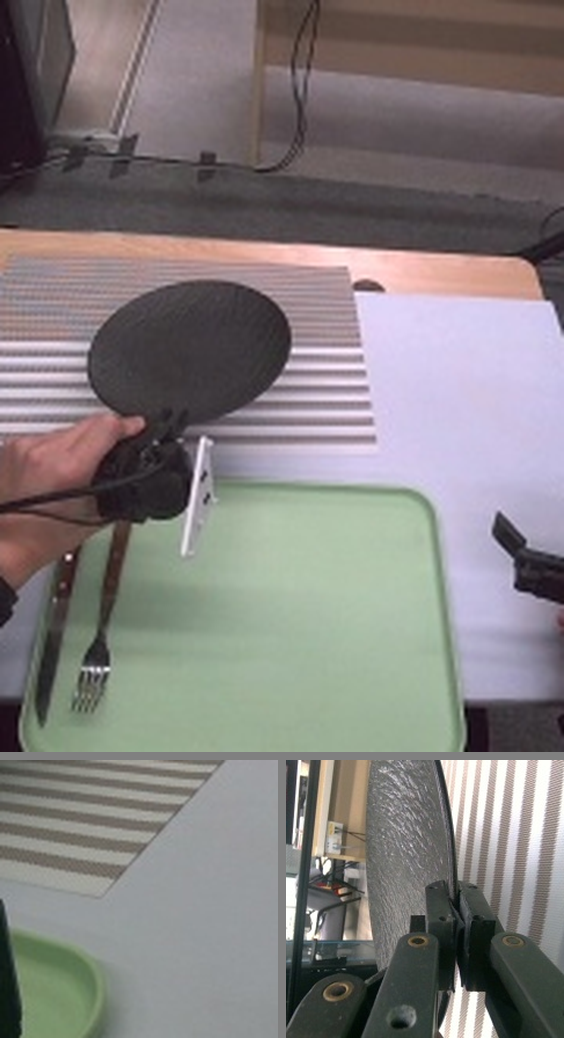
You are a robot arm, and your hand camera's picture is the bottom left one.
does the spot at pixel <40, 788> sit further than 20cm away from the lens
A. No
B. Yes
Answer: B
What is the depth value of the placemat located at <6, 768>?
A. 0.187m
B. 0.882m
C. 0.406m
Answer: C
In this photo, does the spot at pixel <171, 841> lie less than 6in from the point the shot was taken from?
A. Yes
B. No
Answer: B
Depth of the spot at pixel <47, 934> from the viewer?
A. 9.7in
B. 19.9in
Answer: A
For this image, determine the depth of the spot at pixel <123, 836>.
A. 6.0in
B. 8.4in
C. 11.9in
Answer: C
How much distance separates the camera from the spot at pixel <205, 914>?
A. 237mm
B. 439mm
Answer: A
